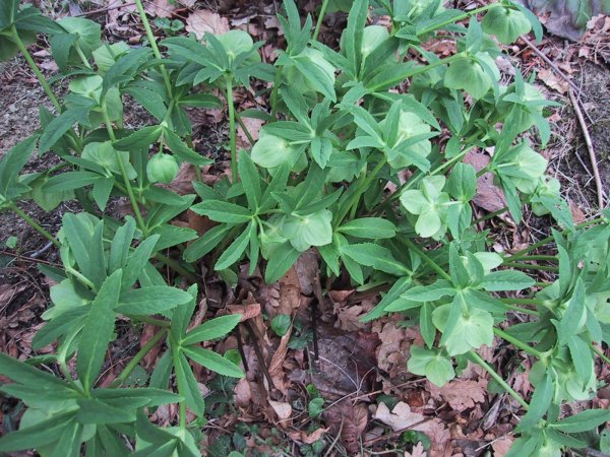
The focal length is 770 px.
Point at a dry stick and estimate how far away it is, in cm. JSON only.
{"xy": [589, 148], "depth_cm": 102.2}
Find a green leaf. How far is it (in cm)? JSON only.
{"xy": [98, 330], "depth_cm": 57.5}
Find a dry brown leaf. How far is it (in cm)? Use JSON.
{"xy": [486, 186], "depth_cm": 99.0}
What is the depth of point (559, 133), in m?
1.039
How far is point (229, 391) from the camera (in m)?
0.802
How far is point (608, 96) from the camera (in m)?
1.067
